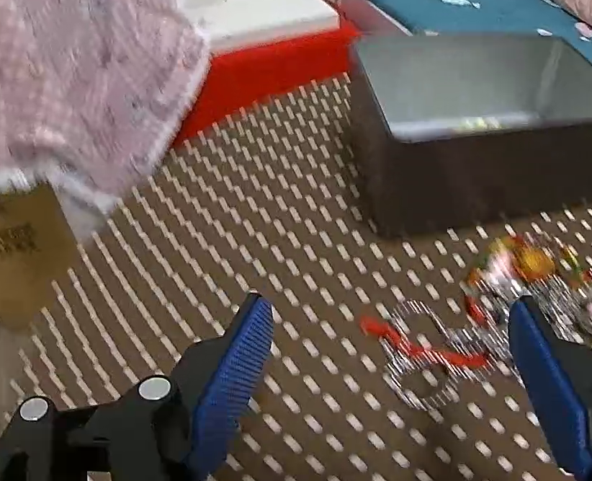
Question: Tell me how far into the scene the surface at (439, 383) sits, measured from the camera.
Answer: The depth is 0.172 metres.

Question: Find the distance between the surface at (577, 184) and the surface at (202, 423).
Answer: Close to 0.221 metres.

Question: The surface at (224, 474) is how far from the camera?
Answer: The surface at (224, 474) sits about 0.157 metres away.

Question: For this image, determine the depth of the surface at (284, 402).
Answer: Looks like 0.175 metres.

Question: I'm trying to figure out if the surface at (202, 423) or the surface at (577, 184) is closer to the camera. Which?
Answer: The surface at (202, 423) is closer.

Question: Straight-line distance, the surface at (439, 383) to the surface at (224, 474)?
Answer: About 0.096 metres, straight-line.

Question: Depth to the surface at (485, 417), please.
Answer: 0.159 metres from the camera.

Question: What's the range from the camera to the surface at (280, 469)?
Answer: I'd say 0.158 metres.

